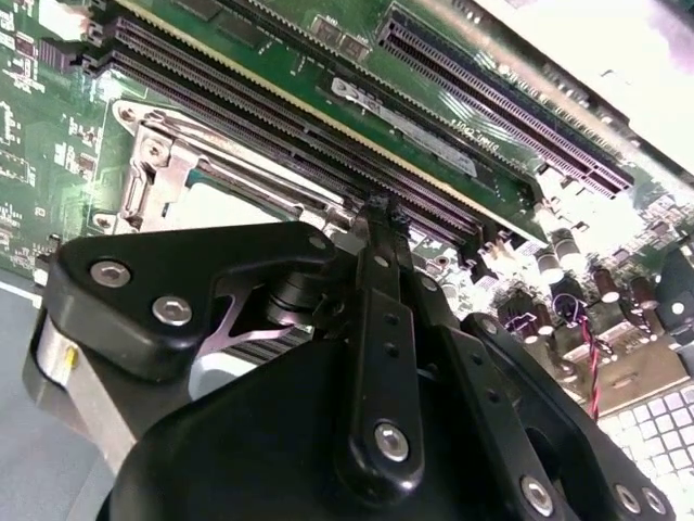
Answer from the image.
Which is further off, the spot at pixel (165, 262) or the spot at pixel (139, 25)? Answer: Seen from the camera, of the spot at pixel (165, 262) and the spot at pixel (139, 25) the further one is the spot at pixel (139, 25).
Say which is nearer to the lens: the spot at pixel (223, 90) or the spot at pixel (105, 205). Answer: In this photo, of the spot at pixel (223, 90) and the spot at pixel (105, 205), the one closer to the camera is the spot at pixel (223, 90).
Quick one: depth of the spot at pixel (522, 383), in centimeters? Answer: From the lens, the spot at pixel (522, 383) is about 10.1 centimetres away.
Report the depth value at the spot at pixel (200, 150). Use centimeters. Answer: From the lens, the spot at pixel (200, 150) is about 14.4 centimetres away.
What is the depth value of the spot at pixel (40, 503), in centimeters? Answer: The distance from the camera to the spot at pixel (40, 503) is 16.4 centimetres.
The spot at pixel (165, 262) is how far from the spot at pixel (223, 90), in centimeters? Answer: A straight line from the spot at pixel (223, 90) to the spot at pixel (165, 262) would be 7.1 centimetres long.
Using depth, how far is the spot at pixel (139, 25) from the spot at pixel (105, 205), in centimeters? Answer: The 3D distance between the spot at pixel (139, 25) and the spot at pixel (105, 205) comes to 7.8 centimetres.
